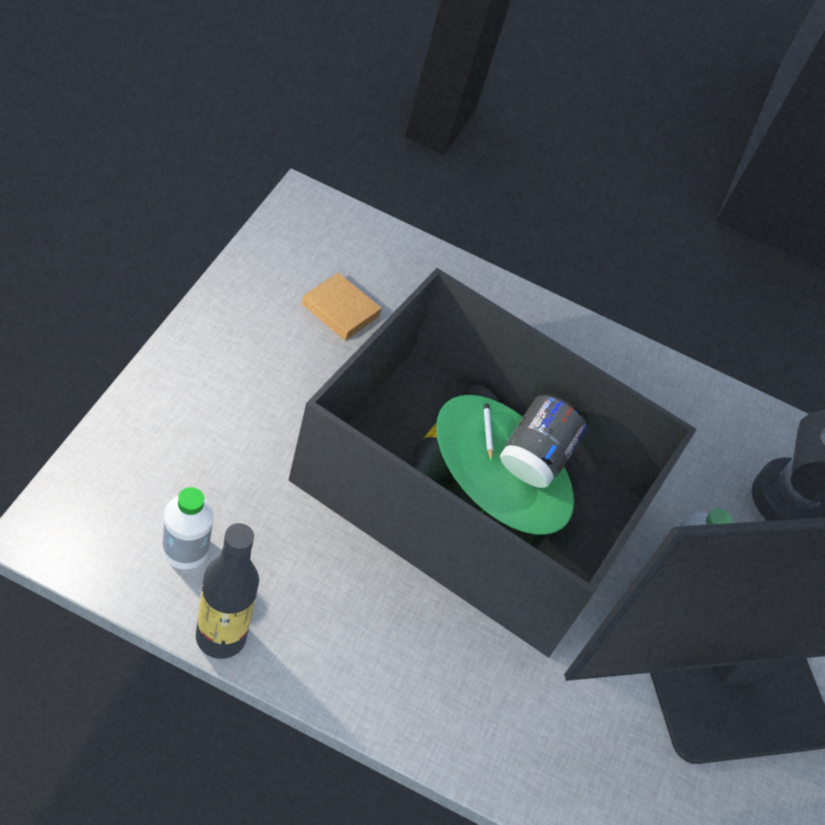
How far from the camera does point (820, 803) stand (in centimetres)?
142.7

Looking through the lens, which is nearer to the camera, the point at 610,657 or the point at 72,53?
the point at 610,657

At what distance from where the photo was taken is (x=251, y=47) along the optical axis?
323.2 cm

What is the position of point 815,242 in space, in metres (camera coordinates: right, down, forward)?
(1.060, -0.446, 3.128)

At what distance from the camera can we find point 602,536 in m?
1.588

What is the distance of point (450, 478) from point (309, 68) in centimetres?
196.3

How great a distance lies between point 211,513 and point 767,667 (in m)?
0.700

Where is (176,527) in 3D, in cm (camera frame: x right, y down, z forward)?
(-27.1, 13.2, 136.8)

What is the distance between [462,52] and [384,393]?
59.27 inches

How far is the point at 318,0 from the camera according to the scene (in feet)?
11.223

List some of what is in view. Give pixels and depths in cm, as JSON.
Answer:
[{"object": "box", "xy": [341, 306], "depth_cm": 171.0}]

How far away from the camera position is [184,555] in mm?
1407

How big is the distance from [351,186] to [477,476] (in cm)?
162.7

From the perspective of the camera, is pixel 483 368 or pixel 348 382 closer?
pixel 348 382

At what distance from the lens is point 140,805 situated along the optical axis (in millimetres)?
1991

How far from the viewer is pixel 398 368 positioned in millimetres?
1686

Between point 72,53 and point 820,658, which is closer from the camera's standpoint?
point 820,658

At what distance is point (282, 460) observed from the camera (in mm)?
1556
